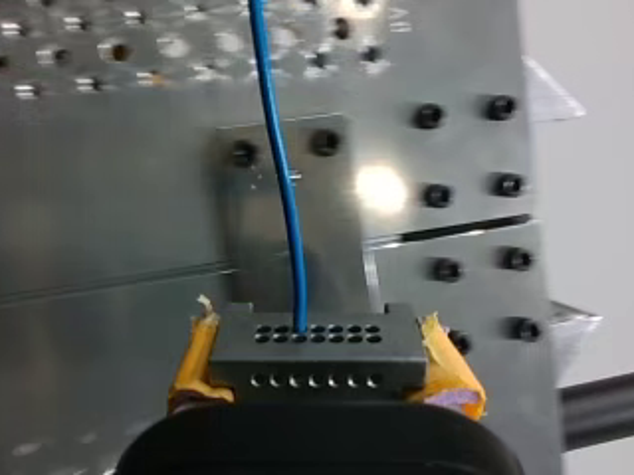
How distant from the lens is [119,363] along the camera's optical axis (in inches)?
8.48

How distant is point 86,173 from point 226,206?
0.050 meters

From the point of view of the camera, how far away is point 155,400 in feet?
0.720

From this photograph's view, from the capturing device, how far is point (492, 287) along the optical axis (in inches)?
9.45

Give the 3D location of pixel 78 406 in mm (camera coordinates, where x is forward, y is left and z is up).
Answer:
(214, 87, -62)

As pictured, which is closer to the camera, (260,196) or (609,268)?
(260,196)

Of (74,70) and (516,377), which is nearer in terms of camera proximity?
(74,70)

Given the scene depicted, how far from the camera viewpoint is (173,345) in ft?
0.717

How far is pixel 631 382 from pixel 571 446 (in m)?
0.045

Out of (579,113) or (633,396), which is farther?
(633,396)

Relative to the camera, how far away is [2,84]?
199 mm

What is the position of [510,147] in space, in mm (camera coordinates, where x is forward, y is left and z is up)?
(237, -76, 35)

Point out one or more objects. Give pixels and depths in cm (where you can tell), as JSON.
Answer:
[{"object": "cable", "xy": [284, 179]}, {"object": "black connector", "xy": [316, 351], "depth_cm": 11.4}]

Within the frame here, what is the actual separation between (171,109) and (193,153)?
0.017 meters

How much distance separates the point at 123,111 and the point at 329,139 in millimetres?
73

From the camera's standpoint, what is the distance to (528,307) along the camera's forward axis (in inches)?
9.58

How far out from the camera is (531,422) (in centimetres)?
24.9

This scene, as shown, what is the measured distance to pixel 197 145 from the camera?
0.700 ft
